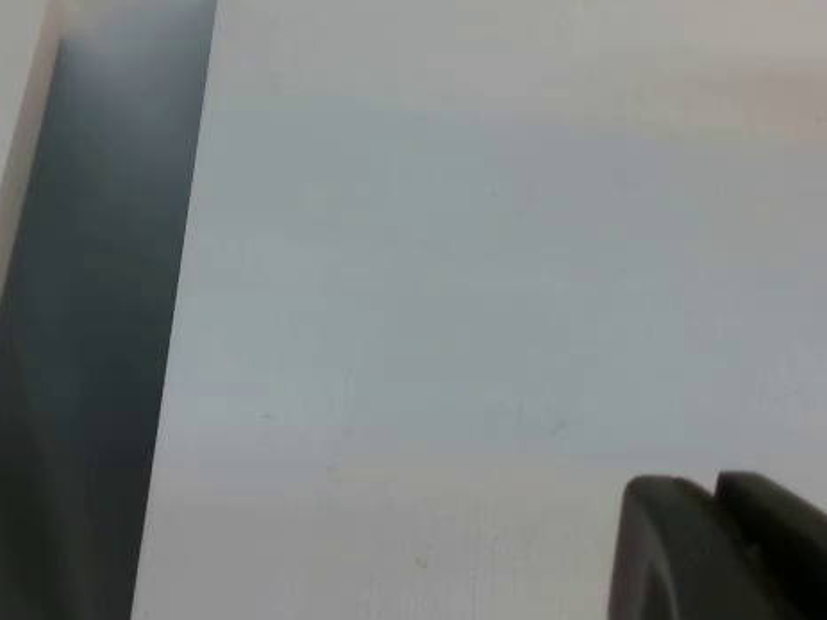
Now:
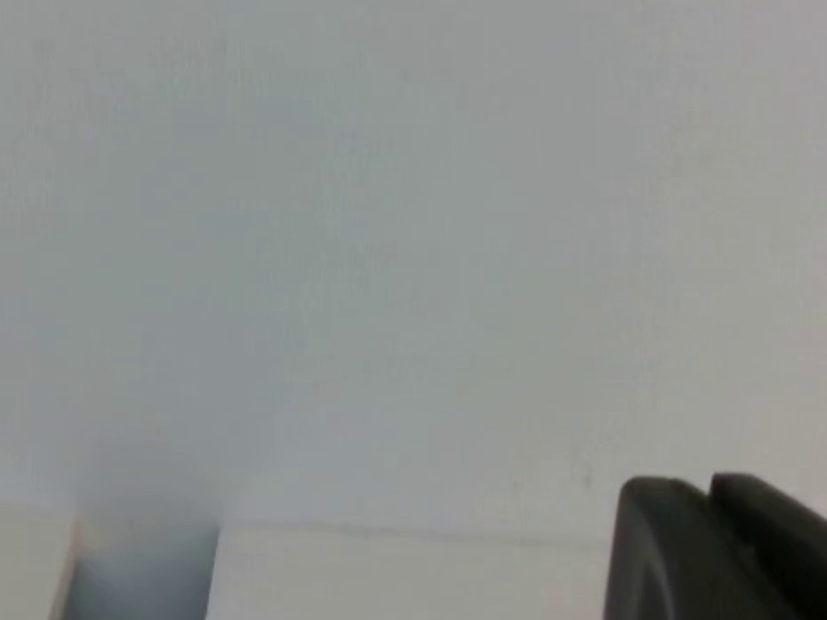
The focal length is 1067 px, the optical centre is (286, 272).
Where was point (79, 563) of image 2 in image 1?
[62, 40]
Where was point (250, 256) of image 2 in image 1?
out of view
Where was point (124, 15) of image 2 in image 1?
out of view
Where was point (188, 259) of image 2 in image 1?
out of view
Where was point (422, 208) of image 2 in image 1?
out of view
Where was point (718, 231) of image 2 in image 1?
out of view
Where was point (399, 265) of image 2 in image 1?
out of view
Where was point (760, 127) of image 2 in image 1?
out of view
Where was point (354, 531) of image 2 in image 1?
out of view
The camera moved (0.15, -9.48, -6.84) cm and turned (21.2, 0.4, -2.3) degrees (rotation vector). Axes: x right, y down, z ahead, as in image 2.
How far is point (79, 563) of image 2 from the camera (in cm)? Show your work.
Same point in image 1: (62, 40)
Lens distortion: small
With the camera's turn undone = (62, 40) rotated by (-21.2, -0.4, 2.3) degrees = (58, 431)
Disparity in y = 431 - 563 = -132 px
Pixels from centre = 431 - 272 = 159 px
Depth = (focal length * move down - pixels from centre * move ahead) / disparity = (1067 * (-9.48) - 159 * (-6.84)) / (-132) = (-10115.16 - (-1087.56)) / (-132) = -9027.6 / (-132) = 68.4 cm
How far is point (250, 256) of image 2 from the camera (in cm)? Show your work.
Same point in image 1: out of view, so can't triangulate
Estimated depth ≈ 56.8 cm
